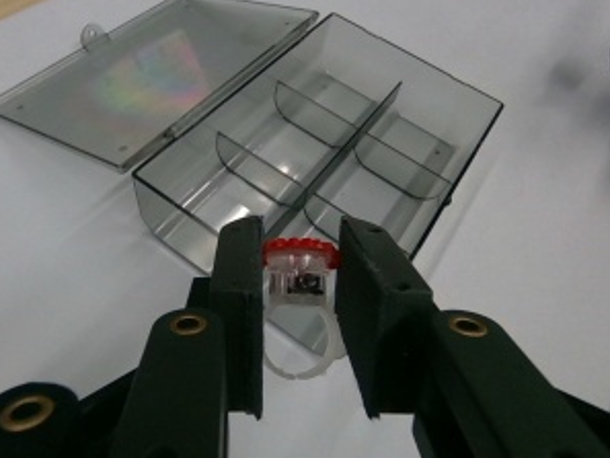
range to the box at pixel (309, 155) = 27.8 centimetres
